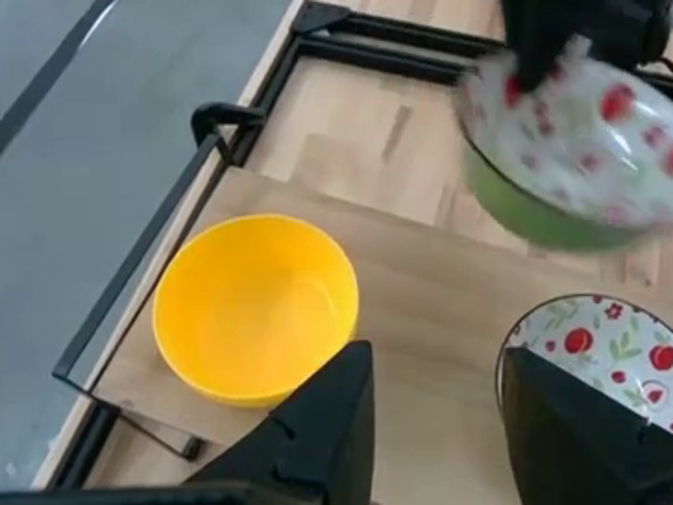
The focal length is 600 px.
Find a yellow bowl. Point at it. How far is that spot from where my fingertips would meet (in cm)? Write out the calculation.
Where the fingertips would meet: at (447, 372), depth ≈ 11.0 cm
Yellow bowl: at (257, 291), depth ≈ 42.1 cm
Ahead = object depth − fingertip depth = 42.1 − 11.0 = 31.1 cm
Right of the fingertips ≈ -10.4 cm
Down from the fingertips ≈ -0.2 cm
Straight-line distance = √(ahead² + right² + down²) = √(31.1² + (-10.4)² + (-0.2)²) = 32.8 cm
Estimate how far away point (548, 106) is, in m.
0.301
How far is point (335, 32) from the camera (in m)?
0.759
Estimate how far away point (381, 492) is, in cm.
37.4
